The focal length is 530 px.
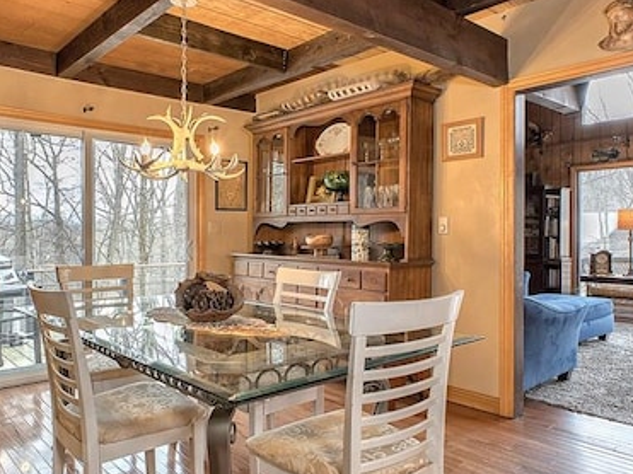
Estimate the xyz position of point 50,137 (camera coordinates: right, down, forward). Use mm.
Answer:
(-2126, -796, 4083)

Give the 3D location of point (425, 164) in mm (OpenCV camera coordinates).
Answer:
(771, -519, 3918)

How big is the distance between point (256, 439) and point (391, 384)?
1952 millimetres

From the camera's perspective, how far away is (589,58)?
3.19 meters

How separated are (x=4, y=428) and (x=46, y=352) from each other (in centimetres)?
137

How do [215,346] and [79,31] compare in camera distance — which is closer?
[215,346]

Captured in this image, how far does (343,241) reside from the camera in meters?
4.75

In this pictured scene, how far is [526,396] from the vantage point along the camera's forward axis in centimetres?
401

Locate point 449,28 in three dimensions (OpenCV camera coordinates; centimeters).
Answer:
(74, -117, 309)

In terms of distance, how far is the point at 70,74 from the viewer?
12.9 ft

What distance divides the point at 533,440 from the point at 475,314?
878 millimetres

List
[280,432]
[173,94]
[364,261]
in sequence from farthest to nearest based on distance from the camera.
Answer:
1. [173,94]
2. [364,261]
3. [280,432]

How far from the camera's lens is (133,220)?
4.56 metres

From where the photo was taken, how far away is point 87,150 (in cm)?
424

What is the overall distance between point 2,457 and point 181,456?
0.92 metres

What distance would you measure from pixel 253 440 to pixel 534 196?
6771 millimetres

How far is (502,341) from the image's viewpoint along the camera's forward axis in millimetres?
3602

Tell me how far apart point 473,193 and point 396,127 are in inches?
30.8

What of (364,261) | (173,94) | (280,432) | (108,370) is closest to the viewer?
(280,432)

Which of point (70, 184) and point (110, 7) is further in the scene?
point (70, 184)

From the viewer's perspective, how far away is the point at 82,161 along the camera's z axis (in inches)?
167

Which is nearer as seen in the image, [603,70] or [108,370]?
[108,370]

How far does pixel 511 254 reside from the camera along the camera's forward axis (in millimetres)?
3577
